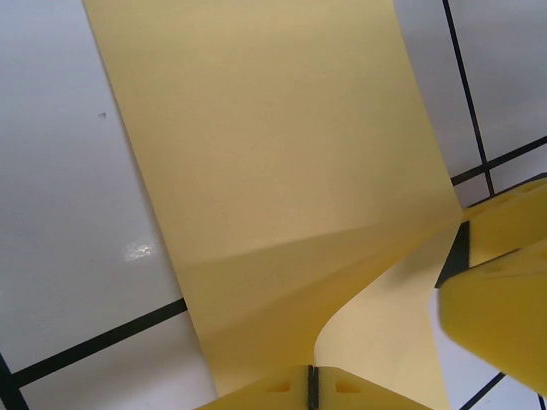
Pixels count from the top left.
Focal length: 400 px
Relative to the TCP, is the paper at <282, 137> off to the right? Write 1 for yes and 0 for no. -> 0
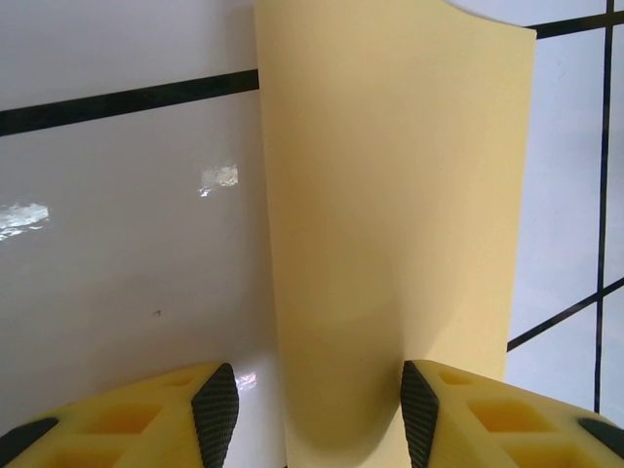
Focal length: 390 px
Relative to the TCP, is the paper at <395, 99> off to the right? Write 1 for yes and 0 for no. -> 1
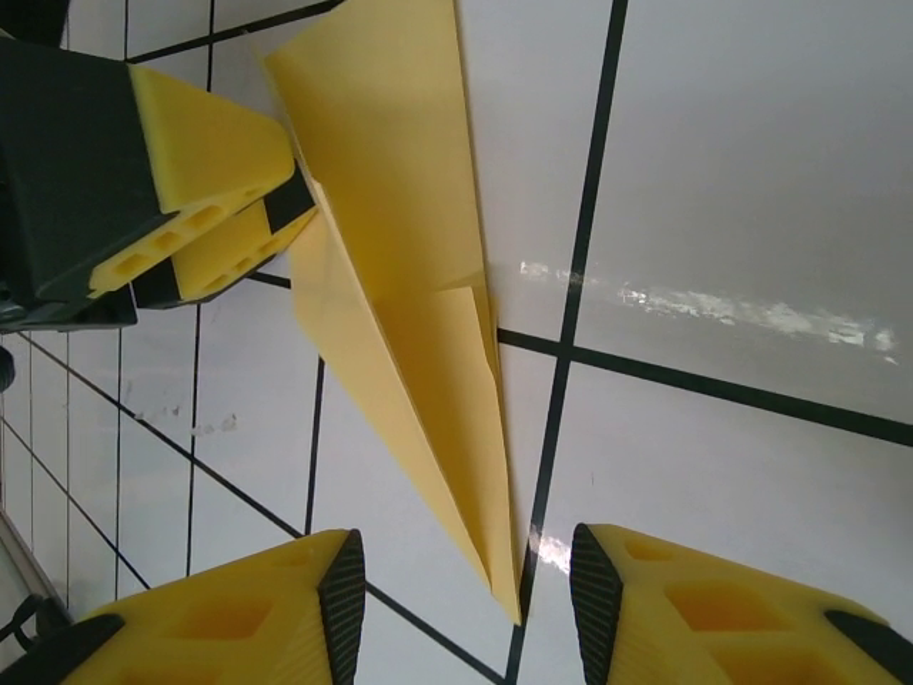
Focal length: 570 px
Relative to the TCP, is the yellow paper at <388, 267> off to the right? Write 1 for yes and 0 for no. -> 0
